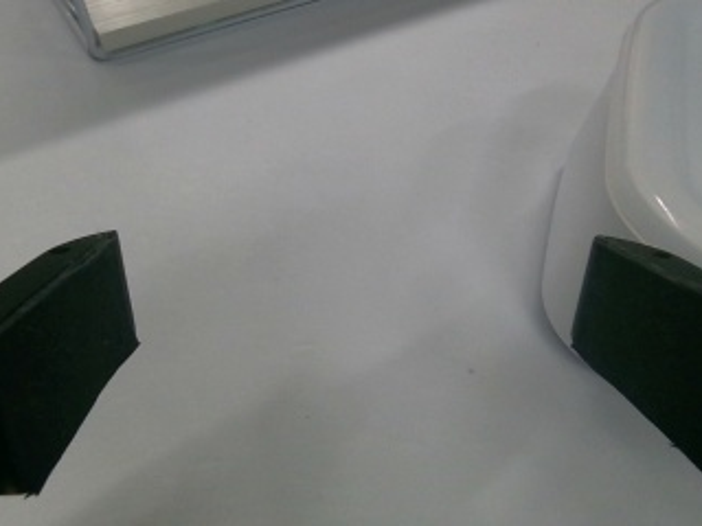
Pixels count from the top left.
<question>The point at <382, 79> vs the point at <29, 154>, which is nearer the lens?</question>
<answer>The point at <29, 154>.</answer>
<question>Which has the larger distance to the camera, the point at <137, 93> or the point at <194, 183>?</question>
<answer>The point at <137, 93>.</answer>
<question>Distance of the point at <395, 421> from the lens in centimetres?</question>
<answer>About 13.7 cm.</answer>
